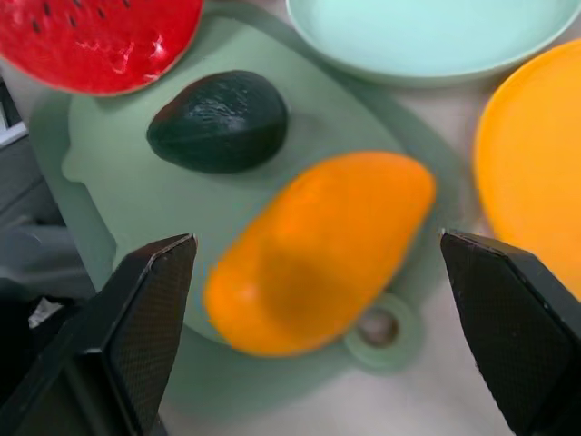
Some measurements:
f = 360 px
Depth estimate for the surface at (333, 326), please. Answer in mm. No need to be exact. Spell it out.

One hundred thirty-four millimetres

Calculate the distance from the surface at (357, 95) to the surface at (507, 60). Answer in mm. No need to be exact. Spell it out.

Eighty-nine millimetres

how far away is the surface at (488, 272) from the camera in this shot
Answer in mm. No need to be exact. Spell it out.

Seventy-eight millimetres

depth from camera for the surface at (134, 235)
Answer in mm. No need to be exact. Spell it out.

Two hundred seventeen millimetres

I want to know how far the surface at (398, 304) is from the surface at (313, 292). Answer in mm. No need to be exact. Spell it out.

Sixty-one millimetres

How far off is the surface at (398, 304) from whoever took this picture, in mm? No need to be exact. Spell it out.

One hundred seventy-one millimetres

